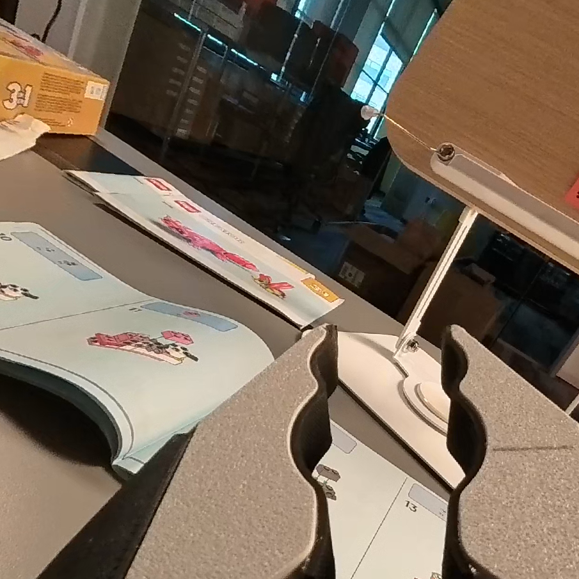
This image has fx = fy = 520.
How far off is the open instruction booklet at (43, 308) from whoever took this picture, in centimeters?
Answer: 29.3cm
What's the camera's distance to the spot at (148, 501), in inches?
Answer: 3.2in
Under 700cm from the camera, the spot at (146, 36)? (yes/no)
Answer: yes
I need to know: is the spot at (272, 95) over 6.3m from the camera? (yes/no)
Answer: no
